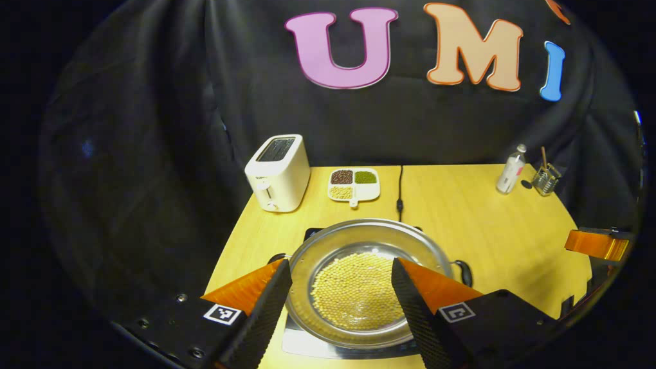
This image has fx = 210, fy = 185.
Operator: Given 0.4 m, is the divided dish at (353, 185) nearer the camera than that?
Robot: No
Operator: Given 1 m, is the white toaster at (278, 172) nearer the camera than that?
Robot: Yes
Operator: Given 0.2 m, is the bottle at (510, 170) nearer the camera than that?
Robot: No
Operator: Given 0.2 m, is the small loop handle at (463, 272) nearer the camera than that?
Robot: No
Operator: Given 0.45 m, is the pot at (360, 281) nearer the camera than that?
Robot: Yes
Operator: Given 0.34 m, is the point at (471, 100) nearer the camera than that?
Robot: No
